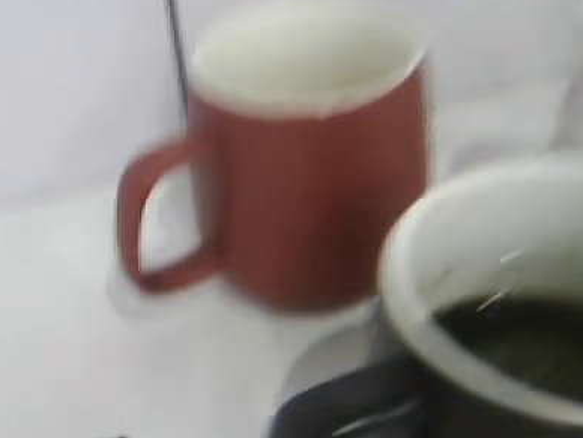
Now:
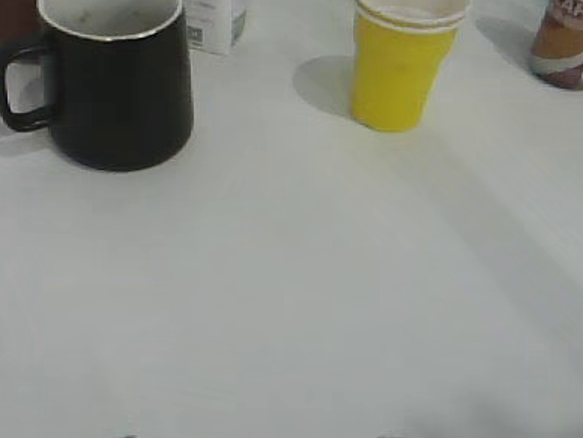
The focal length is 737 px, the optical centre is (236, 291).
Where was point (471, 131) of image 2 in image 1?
out of view
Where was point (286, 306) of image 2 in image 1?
out of view
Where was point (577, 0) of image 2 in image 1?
out of view
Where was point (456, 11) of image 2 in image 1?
out of view
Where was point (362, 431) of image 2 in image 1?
out of view
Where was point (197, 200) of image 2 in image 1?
out of view
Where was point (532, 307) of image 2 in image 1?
out of view
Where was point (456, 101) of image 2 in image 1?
out of view
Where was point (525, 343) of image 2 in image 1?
out of view
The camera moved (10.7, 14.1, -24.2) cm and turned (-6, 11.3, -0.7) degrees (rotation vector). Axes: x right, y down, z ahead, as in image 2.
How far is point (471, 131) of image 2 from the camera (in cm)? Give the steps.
In image 1: out of view, so can't triangulate
Depth by eye ≈ 48.7 cm
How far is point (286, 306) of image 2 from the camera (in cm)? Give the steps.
In image 1: out of view, so can't triangulate
Depth by eye ≈ 37.7 cm
